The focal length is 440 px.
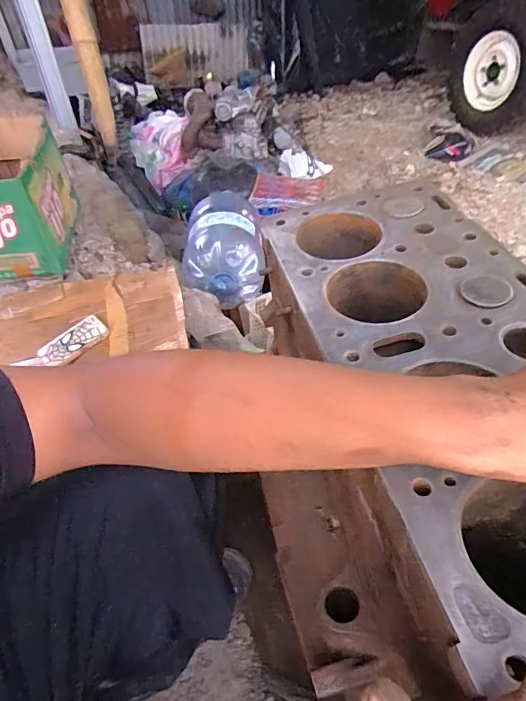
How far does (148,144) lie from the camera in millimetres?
2073

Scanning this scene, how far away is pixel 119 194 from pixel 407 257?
138.2 centimetres

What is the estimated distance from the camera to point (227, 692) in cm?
57.6

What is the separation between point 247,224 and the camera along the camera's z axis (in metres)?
1.285

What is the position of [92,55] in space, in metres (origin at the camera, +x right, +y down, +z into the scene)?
(-0.624, -1.067, 1.682)

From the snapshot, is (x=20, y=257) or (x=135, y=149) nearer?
(x=20, y=257)

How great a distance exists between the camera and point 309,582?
48.6 centimetres

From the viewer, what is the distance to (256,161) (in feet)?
6.178

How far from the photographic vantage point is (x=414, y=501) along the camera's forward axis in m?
0.237

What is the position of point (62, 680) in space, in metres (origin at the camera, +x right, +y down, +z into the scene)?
(-0.177, 0.292, 0.357)

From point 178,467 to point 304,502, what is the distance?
26.7 centimetres

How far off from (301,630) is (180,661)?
16.1 cm

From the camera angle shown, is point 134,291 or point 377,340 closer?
point 377,340

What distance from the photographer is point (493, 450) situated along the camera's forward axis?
18.9 cm

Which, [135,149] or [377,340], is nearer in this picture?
[377,340]

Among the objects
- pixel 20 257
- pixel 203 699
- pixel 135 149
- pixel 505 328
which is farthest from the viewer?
pixel 135 149

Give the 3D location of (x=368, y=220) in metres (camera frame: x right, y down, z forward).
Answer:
(0.104, -0.127, 0.449)

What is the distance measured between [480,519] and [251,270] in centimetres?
101.9

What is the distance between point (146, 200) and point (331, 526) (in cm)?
165.6

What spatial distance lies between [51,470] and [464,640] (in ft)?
0.825

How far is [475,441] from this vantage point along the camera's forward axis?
192 mm

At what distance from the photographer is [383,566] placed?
0.286 metres

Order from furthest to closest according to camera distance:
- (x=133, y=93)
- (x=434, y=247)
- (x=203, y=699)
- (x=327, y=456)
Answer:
1. (x=133, y=93)
2. (x=203, y=699)
3. (x=434, y=247)
4. (x=327, y=456)
